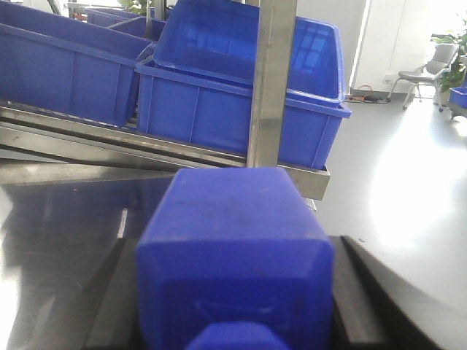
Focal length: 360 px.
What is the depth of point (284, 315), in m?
0.07
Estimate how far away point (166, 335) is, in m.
0.07
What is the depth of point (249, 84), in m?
0.76
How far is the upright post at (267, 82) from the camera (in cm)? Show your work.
True size ≈ 6.2 cm
Endpoints: (254, 82), (287, 84)
Size in the image = √((287 - 254)² + (84 - 82)²) = 33 px
Distance from the camera = focal length · true size / size in the image = 360 · 6.2 / 33 = 67.6 cm
